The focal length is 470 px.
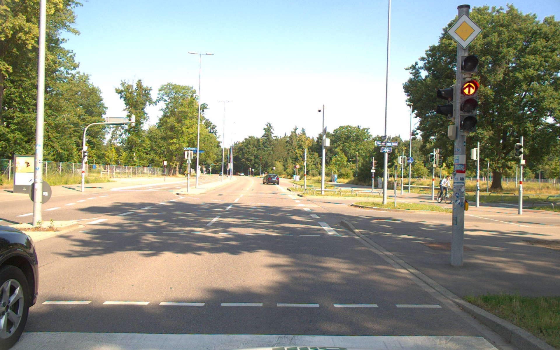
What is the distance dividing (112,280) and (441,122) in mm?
47686

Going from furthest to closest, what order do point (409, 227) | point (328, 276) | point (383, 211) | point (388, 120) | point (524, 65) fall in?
point (524, 65) → point (388, 120) → point (383, 211) → point (409, 227) → point (328, 276)

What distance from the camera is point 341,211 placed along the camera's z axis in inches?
769

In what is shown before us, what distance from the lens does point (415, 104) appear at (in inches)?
2200

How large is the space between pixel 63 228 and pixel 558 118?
157 ft

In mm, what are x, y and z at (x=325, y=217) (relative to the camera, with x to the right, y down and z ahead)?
(1461, 1544, 16749)

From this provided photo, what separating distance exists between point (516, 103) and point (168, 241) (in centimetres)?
4807

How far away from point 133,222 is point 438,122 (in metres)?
42.6

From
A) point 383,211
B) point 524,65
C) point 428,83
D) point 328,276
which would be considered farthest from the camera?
point 428,83

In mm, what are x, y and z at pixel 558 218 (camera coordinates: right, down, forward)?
(11570, 1856, 19849)

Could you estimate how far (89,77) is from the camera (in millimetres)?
56757

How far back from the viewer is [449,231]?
12636 millimetres

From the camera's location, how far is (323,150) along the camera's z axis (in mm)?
33096

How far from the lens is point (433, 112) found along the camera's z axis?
199 feet

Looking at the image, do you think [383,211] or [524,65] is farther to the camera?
[524,65]

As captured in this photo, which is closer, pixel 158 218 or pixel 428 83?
pixel 158 218

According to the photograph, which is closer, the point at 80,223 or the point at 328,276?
the point at 328,276

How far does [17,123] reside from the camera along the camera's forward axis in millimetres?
44968

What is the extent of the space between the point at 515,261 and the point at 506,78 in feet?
143

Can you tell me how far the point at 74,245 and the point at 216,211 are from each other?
28.8 ft

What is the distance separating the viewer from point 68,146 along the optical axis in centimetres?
5366

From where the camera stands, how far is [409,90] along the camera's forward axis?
57212 mm

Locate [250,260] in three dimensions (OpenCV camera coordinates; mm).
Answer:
(-606, 1492, 8367)
